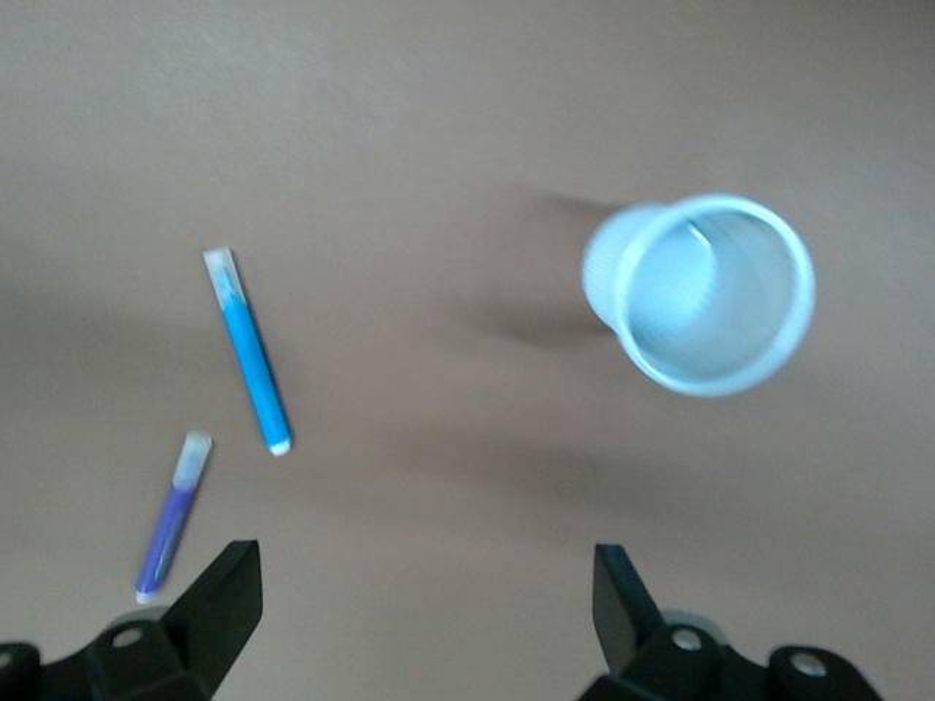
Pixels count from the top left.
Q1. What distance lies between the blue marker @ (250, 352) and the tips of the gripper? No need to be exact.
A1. 232mm

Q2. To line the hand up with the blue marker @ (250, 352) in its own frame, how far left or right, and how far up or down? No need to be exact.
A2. 124mm left, 38mm up

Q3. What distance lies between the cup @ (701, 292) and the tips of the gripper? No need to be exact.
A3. 257mm

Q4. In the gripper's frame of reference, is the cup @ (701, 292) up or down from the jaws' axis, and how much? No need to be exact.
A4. 75mm up

